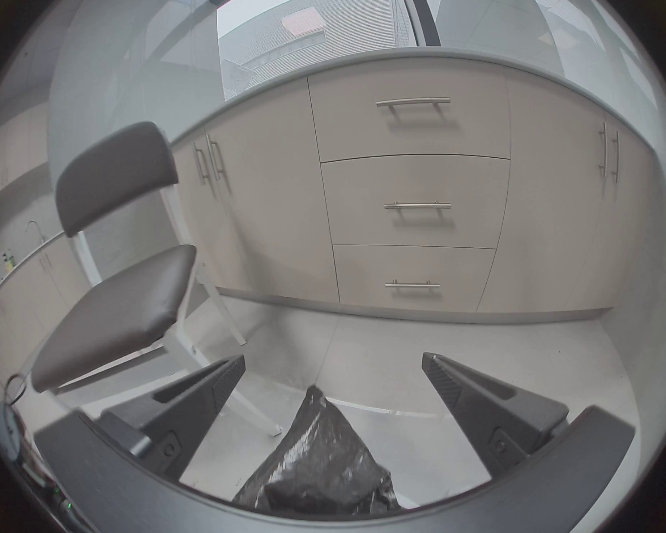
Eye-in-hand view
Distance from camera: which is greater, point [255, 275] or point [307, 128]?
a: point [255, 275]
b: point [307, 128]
a: point [255, 275]
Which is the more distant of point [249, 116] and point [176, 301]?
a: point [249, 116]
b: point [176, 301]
a: point [249, 116]
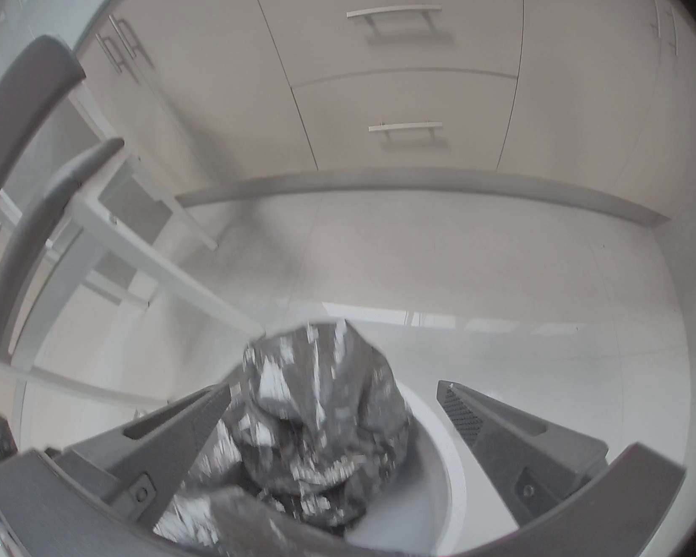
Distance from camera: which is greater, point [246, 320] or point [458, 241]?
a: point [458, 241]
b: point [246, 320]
a: point [458, 241]
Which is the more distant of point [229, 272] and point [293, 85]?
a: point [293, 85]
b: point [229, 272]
b: point [229, 272]
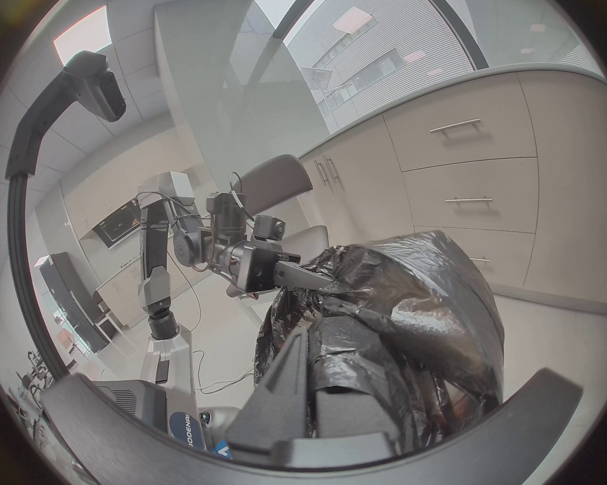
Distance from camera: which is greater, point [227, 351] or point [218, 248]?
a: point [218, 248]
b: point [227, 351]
b: point [227, 351]
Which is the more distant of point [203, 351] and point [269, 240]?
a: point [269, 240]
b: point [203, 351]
b: point [203, 351]
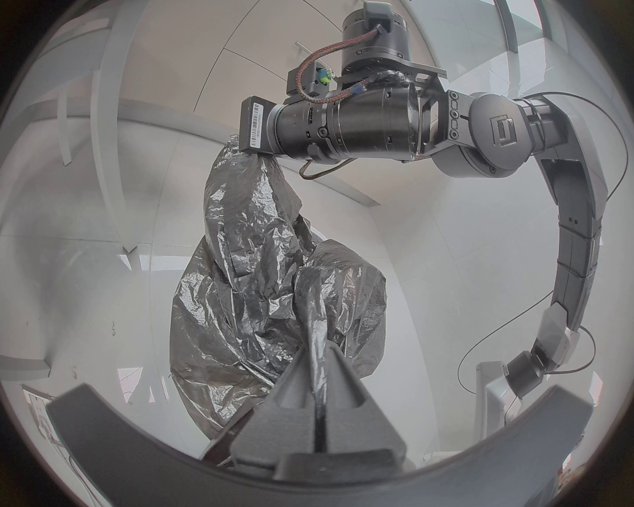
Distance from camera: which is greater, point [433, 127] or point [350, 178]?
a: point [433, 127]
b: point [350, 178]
b: point [350, 178]
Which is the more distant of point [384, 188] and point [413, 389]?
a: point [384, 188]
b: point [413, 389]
a: point [384, 188]
